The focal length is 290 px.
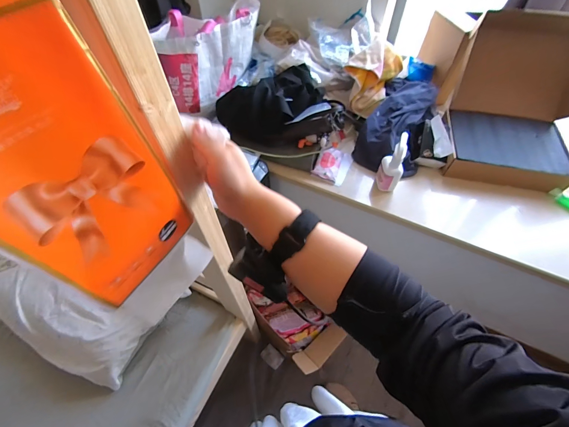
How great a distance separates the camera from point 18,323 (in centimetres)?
81.3

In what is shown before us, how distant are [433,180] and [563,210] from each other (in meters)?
0.380

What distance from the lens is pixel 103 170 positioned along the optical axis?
0.212 metres

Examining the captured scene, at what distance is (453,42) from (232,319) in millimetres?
1171

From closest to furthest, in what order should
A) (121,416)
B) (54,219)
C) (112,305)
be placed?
(54,219), (112,305), (121,416)

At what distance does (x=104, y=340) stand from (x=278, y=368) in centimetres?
65.9

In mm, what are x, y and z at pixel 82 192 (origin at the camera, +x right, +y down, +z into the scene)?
(-147, -15, 208)

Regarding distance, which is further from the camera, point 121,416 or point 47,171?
point 121,416

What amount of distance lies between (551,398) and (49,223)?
0.339 meters

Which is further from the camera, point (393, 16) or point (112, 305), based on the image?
point (393, 16)

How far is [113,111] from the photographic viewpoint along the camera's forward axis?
192mm

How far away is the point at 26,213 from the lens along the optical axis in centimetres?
18.0

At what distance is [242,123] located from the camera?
94.1 centimetres

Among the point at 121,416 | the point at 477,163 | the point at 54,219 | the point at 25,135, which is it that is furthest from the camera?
the point at 477,163

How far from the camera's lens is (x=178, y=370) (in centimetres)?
78.6

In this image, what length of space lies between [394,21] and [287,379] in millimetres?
1536

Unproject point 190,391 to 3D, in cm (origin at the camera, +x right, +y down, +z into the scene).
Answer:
(-25.0, 47.3, 76.2)

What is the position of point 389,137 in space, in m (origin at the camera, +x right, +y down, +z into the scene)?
(0.332, -0.241, 0.903)

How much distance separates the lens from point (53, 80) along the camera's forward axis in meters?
0.164

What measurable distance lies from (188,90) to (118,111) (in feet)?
2.478

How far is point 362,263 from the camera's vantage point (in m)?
0.286

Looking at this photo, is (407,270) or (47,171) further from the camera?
(407,270)

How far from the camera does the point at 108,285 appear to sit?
10.07 inches
